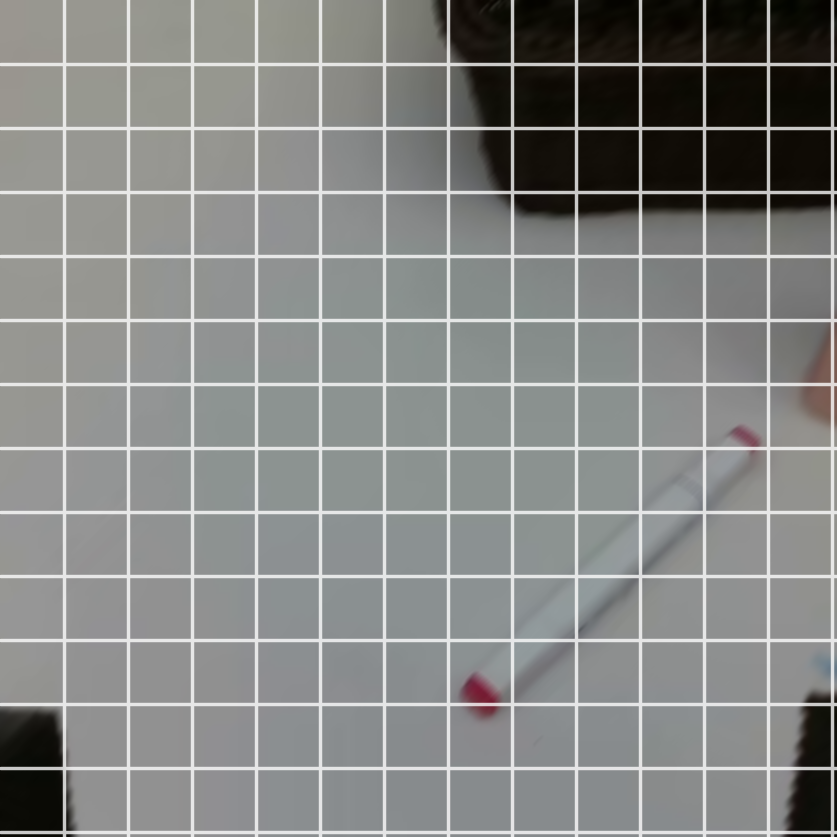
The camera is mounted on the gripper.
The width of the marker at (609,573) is 0.7 inches.
